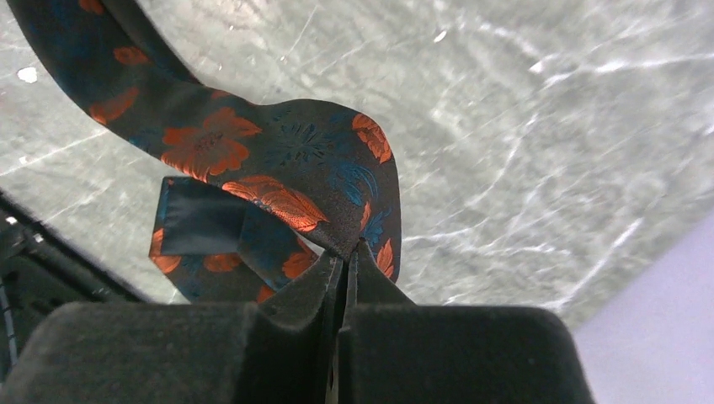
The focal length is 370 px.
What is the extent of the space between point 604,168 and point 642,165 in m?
0.034

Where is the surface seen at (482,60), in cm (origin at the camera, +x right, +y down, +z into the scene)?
(8.4, -9.8, 25.5)

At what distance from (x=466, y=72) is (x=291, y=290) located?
0.721 feet

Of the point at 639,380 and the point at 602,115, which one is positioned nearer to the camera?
the point at 602,115

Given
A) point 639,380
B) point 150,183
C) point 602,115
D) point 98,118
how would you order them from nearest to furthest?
1. point 98,118
2. point 150,183
3. point 602,115
4. point 639,380

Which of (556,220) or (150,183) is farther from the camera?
(556,220)

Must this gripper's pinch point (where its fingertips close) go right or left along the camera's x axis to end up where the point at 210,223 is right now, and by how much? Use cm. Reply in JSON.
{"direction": "left", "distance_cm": 8.3}

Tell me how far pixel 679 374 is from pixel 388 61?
1.236 ft

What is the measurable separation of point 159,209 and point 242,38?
12.4 centimetres

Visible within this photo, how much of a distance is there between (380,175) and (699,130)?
301mm

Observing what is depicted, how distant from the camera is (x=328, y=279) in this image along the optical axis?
0.320 feet

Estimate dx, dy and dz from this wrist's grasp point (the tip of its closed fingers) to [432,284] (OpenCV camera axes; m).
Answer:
(0.060, 0.048, 0.141)

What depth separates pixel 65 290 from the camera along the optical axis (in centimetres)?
25.1

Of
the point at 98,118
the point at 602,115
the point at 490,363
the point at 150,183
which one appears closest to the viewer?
the point at 490,363

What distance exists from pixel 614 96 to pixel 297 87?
0.767ft

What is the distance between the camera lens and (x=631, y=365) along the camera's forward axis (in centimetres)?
32.5

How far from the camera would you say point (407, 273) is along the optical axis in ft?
0.938

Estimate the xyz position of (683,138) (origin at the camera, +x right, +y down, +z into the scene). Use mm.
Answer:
(253, -49, 286)

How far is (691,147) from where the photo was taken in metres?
0.288

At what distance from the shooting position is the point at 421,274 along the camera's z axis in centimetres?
28.8

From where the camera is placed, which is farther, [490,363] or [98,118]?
[98,118]

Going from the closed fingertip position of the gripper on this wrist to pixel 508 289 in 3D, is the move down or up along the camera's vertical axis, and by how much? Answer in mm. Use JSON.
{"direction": "down", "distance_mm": 54}

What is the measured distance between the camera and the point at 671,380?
0.327 meters

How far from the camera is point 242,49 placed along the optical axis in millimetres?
236

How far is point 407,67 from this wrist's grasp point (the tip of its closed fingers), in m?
0.154

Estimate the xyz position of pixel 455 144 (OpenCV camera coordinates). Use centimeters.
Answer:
(6.7, -4.1, 26.7)

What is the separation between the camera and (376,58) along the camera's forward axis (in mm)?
247
